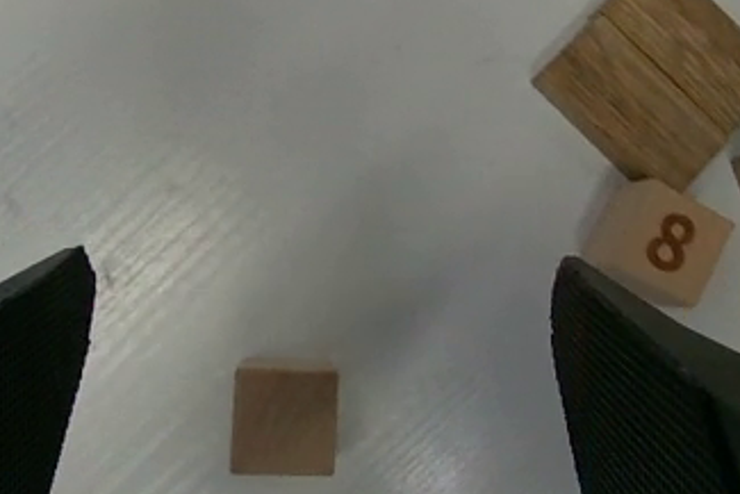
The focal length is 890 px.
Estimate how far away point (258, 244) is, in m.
0.288
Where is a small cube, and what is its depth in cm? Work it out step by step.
Location: (285, 420)
Edge pixels: (283, 473), (287, 360)
Apparent span = √((287 - 283)² + (473 - 360)²) = 113 px
Physical span ≈ 3.2 cm
Depth = focal length · physical span / apparent span = 890 · 3.2 / 113 = 25.2 cm
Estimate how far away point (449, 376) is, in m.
0.287
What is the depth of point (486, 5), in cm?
30.3
